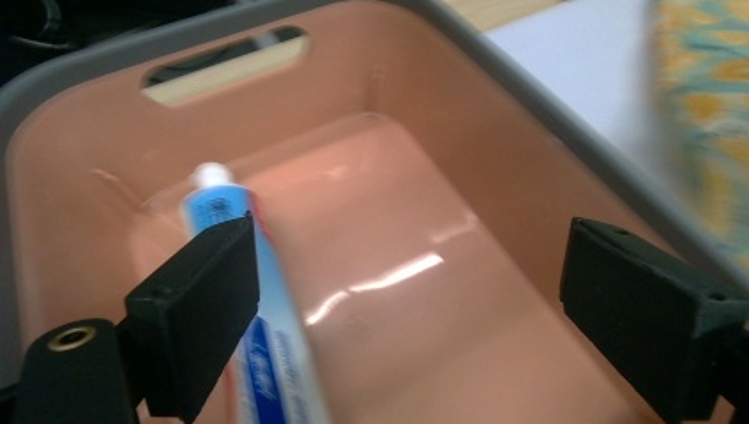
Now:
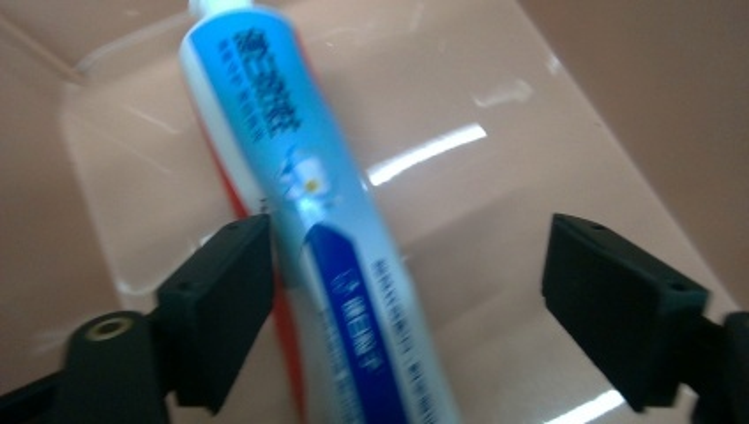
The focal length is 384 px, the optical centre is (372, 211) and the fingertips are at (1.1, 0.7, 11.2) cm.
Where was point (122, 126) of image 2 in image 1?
[170, 240]
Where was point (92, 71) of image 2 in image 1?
[154, 205]
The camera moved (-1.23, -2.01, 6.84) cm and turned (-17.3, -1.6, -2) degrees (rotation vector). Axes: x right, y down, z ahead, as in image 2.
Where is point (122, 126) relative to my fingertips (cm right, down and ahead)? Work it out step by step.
In image 1: (170, 240)
Lens distortion: small
With the camera's turn undone = (170, 240) rotated by (17.3, 1.6, 2) degrees = (180, 116)
Parallax in x = 180 - 122 = 58 px
Pixels from centre = 180 - 372 = -192 px
Depth = (focal length × move right - pixels from centre × move ahead) / parallax = (384 × (-1.23) - (-192) × 6.84) / 58 = (-472.32 - (-1313.28)) / 58 = 840.96 / 58 = 14.5 cm
Right of the camera = (x - centre x) × depth / focal length = (122 - 372) × 14.5 / 384 = -9.4 cm
Down from the camera = (y - centre y) × depth / focal length = (126 - 211) × 14.5 / 384 = -3.2 cm
Offset = (right, down, depth) - fingertips = (-9.4, -3.2, 14.5) - (1.1, 0.7, 11.2) = (-10.5, -3.9, 3.3) cm
Between the fingers? no
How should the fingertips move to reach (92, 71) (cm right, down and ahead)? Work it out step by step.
In image 1: (154, 205)
Lens distortion: small
With the camera's turn undone = (154, 205) rotated by (17.3, 1.6, 2) degrees = (159, 78)
Parallax in x = 159 - 92 = 67 px
Pixels from centre = 159 - 372 = -213 px
Depth = (focal length × move right - pixels from centre × move ahead) / parallax = (384 × (-1.23) - (-213) × 6.84) / 67 = (-472.32 - (-1456.92)) / 67 = 984.6 / 67 = 14.7 cm
Right of the camera ≈ -10.9 cm
Down from the camera ≈ -5.4 cm
Offset = (right, down, depth) - fingertips = (-10.9, -5.4, 14.7) - (1.1, 0.7, 11.2) = (-12.0, -6.1, 3.5) cm
Between the fingers? no
